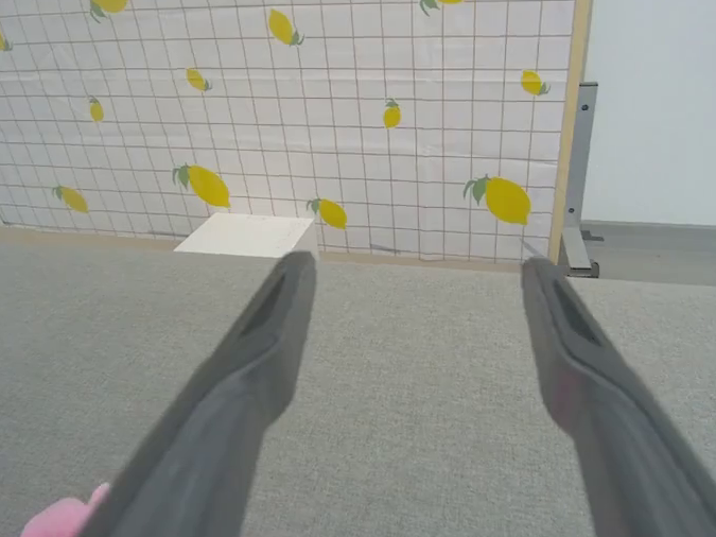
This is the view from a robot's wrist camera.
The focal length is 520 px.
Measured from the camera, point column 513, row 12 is 68.1 cm away.
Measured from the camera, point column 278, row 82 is 83.6 cm away.
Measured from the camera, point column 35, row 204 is 113.4 cm away.
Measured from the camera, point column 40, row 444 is 31.2 cm away.
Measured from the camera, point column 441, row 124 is 79.8 cm away.
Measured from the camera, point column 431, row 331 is 36.1 cm away.
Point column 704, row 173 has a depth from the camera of 87.4 cm.
